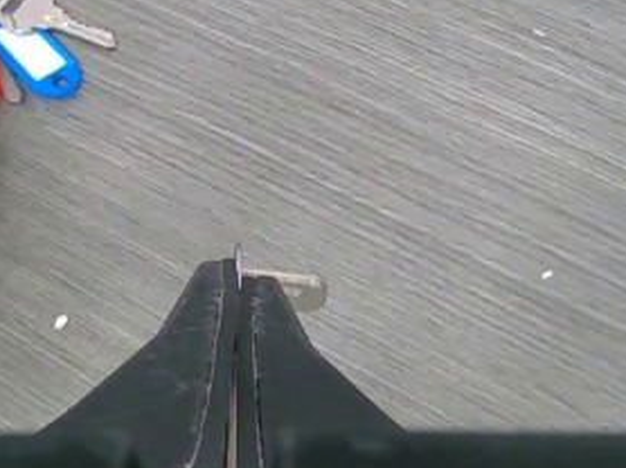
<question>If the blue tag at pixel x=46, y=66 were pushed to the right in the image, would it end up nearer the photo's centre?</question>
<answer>Yes.</answer>
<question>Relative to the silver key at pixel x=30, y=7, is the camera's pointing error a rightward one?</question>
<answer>Yes.</answer>
